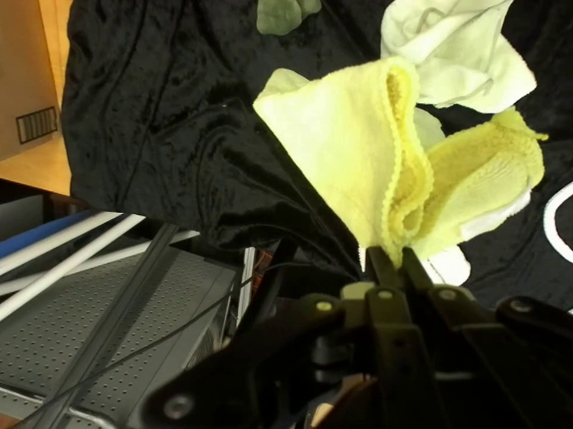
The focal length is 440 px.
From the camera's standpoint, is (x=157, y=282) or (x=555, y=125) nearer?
(x=555, y=125)

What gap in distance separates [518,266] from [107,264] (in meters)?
1.258

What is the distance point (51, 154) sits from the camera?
2.344ft

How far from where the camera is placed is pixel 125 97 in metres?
0.647

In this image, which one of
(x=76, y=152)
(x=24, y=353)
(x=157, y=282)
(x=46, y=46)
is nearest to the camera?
(x=46, y=46)

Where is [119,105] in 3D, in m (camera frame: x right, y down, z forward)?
(-0.241, -0.159, 0.653)

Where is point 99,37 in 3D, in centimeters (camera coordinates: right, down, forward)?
(-25.4, -24.2, 61.4)

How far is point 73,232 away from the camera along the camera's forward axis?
1.156 metres

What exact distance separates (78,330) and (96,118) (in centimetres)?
75.7

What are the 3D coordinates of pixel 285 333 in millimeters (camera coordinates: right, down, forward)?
(0, 29, 107)

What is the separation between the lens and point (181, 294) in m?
1.460

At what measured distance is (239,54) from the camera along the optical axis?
22.96 inches

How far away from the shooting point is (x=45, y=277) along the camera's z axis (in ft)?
3.851

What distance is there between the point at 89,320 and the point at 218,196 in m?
0.785

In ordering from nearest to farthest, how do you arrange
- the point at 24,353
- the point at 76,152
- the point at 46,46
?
the point at 46,46, the point at 76,152, the point at 24,353

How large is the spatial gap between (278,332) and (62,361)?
3.844 ft

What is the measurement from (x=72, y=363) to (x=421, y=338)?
42.66 inches

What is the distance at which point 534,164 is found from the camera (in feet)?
0.551

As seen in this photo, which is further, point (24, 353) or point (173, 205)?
point (24, 353)

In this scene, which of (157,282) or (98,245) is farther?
(157,282)

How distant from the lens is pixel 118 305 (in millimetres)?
1158

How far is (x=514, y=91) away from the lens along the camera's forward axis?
1.625 feet

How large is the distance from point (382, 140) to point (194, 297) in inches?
54.54
